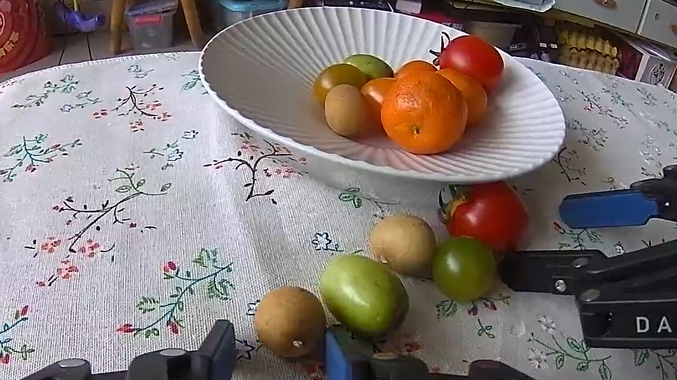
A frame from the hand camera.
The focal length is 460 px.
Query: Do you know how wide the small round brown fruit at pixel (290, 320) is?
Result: 2.3 cm
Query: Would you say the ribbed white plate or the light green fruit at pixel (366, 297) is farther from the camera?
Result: the ribbed white plate
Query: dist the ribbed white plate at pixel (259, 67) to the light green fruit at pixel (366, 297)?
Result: 16.3 cm
